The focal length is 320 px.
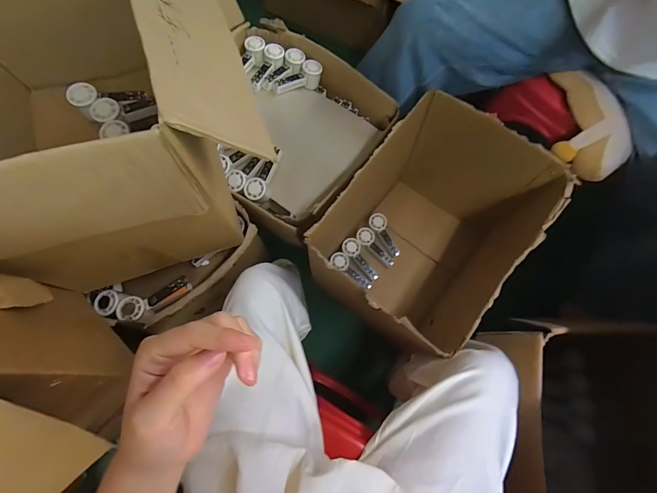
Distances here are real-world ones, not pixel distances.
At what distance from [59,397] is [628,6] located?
111.9cm

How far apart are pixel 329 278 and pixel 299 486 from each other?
33.8 centimetres

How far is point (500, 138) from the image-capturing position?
2.441ft

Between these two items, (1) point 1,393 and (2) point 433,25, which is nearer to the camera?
(1) point 1,393

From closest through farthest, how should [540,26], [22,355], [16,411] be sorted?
[16,411], [22,355], [540,26]

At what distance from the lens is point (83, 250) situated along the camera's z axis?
58.9 cm

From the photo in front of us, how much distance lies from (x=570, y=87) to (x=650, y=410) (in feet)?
2.561

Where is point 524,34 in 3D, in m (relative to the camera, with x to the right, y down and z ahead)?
(0.430, -0.467, 0.710)

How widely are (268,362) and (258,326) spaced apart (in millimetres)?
57

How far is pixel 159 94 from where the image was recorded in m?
0.333

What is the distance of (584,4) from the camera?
0.625m

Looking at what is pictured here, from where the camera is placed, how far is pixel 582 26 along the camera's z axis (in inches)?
25.43

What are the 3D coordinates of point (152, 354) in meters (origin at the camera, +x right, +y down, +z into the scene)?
(-0.102, 0.063, 0.188)

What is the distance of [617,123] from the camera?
0.677 m

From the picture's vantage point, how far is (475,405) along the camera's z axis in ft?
1.529

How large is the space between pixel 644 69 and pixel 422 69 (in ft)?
1.423

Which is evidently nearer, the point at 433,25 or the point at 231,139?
the point at 231,139

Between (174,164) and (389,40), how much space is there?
714 millimetres

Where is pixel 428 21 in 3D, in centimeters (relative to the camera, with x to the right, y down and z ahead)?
(22.1, -50.0, 71.7)

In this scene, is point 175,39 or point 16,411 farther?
point 175,39

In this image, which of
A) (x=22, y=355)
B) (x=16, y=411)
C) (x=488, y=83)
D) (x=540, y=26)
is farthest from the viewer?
(x=488, y=83)

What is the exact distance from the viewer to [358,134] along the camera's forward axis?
93.6 centimetres

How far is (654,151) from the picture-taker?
2.177 feet
